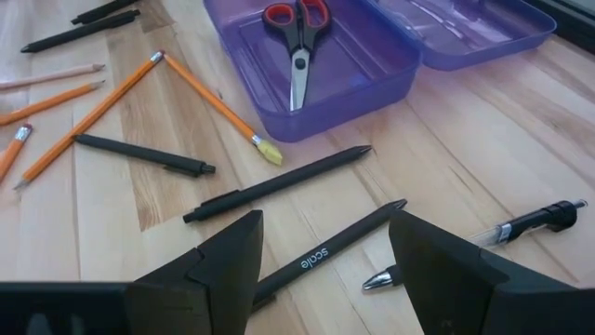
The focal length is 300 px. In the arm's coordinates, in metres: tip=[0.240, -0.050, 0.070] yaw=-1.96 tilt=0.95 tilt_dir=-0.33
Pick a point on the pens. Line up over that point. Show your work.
Pens: at (320, 251)
Where the gripper would land: (331, 282)
Offset right in the picture ~ -0.006 m
Offset up in the picture ~ 0.017 m
Picture right, in the arm's axes = (cos(yaw), sin(yaw)) = (cos(-1.96), sin(-1.96)) = (-0.379, -0.925)
Picture up, in the arm's axes = (-sin(yaw), cos(yaw)) = (0.925, -0.379)
Move = offset right * picture right + offset up * picture up = -0.006 * (-0.379, -0.925) + 0.017 * (0.925, -0.379) = (0.018, -0.001) m
Target = tip + move = (0.240, -0.050) + (0.018, -0.001) = (0.258, -0.051) m
Distance to move = sqrt(0.018**2 + (-0.001)**2) = 0.018 m
Lined up already (within 0.02 m)? 0.018 < 0.02, so yes
